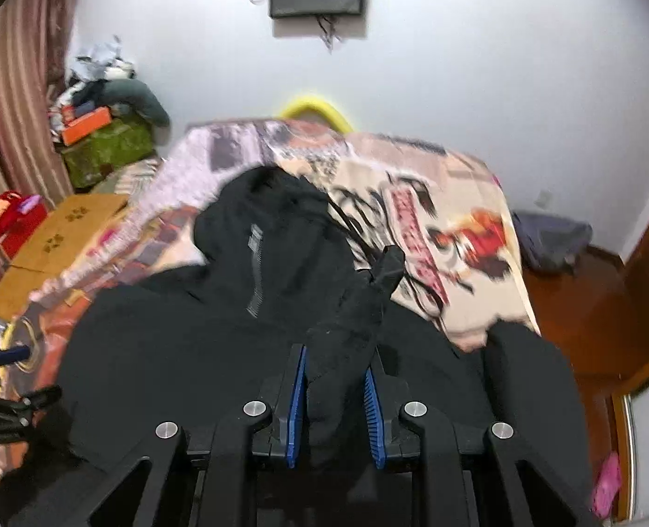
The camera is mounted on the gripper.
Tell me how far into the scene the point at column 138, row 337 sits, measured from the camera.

259 millimetres

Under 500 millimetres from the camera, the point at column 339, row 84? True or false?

False

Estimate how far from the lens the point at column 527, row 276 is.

1101 millimetres

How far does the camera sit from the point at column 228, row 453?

54 millimetres

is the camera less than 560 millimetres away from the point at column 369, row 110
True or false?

False

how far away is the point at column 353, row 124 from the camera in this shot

1240 millimetres

